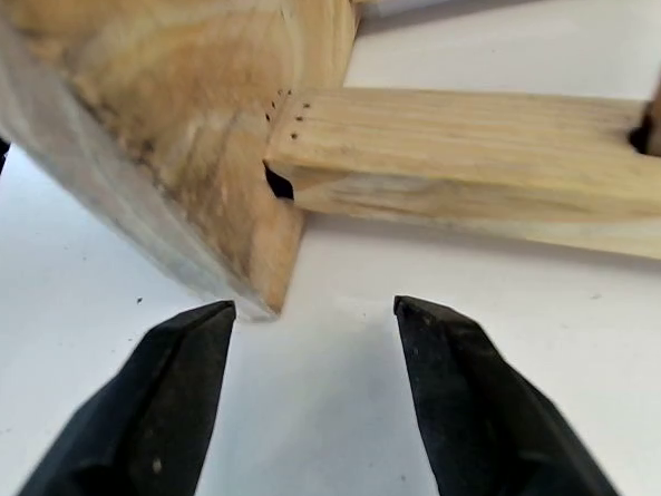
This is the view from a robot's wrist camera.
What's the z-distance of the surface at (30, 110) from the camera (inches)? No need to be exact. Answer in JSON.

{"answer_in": 3}

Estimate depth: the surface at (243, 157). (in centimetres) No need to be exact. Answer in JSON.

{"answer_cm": 10}

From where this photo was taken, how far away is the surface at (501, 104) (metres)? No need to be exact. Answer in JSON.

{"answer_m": 0.10}

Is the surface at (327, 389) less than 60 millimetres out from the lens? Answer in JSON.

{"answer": false}

